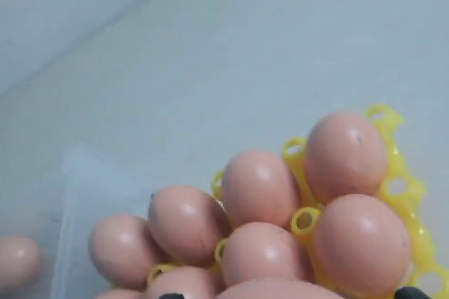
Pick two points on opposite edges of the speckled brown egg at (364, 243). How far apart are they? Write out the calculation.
True span ≈ 4.0 cm
Endpoints: (329, 278), (395, 213)
Span in the image = √((395 - 329)² + (278 - 213)²) = 93 px
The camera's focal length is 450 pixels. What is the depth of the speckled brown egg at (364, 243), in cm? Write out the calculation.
Distance = focal length · true span / span in the image = 450 · 4.0 / 93 = 19.4 cm
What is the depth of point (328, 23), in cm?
34.0
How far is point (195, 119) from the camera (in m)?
0.371
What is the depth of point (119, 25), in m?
0.483
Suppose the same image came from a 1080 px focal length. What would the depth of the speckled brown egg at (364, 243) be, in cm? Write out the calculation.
Distance = focal length · true span / span in the image = 1080 · 4.0 / 93 = 46.5 cm
